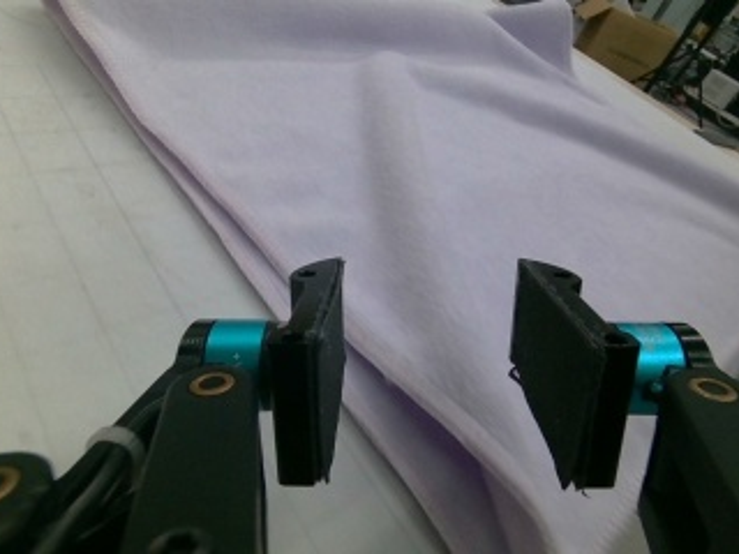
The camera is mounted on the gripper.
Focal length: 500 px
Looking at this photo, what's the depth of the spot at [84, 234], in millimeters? 157mm
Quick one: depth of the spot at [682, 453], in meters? 0.064m
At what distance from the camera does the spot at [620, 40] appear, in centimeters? 246.5cm
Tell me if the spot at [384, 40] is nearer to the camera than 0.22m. no
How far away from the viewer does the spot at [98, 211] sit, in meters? 0.165m
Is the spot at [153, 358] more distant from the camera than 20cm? no
